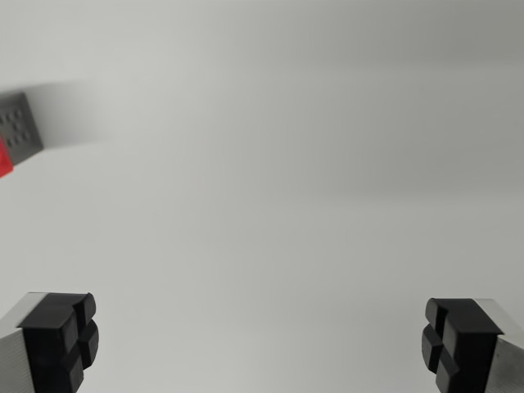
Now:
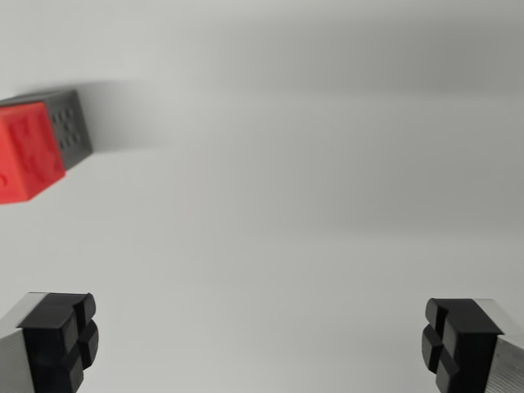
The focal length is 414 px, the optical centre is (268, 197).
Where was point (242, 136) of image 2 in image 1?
[180, 128]
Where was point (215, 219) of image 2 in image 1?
[162, 206]
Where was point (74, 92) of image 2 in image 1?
[22, 94]
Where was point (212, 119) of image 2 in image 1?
[151, 114]
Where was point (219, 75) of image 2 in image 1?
[154, 73]
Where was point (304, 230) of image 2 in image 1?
[245, 213]
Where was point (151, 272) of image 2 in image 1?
[108, 257]
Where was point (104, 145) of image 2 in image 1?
[55, 141]
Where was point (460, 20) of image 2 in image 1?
[369, 14]
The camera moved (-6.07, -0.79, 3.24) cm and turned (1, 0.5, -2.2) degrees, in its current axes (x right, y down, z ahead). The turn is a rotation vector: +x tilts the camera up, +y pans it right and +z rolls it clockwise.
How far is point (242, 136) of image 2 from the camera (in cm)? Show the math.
Match in image 1: (180, 128)
Lens distortion: small
Corrected for the turn = (180, 128) rotated by (-1, -0.5, 2.2) degrees = (179, 132)
Disparity in x = 179 - 242 = -63 px
Pixels from centre = 179 - 268 = -89 px
Depth = (focal length * move right - pixels from centre * move ahead) / disparity = (414 * (-6.07) - (-89) * 3.24) / (-63) = (-2512.98 - (-288.36)) / (-63) = -2224.62 / (-63) = 35.3 cm
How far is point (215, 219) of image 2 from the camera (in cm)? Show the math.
Match in image 1: (162, 206)
Lens distortion: small
Corrected for the turn = (162, 206) rotated by (-1, -0.5, 2.2) degrees = (158, 209)
Disparity in x = 158 - 215 = -57 px
Pixels from centre = 158 - 268 = -110 px
Depth = (focal length * move right - pixels from centre * move ahead) / disparity = (414 * (-6.07) - (-110) * 3.24) / (-57) = (-2512.98 - (-356.4)) / (-57) = -2156.58 / (-57) = 37.8 cm
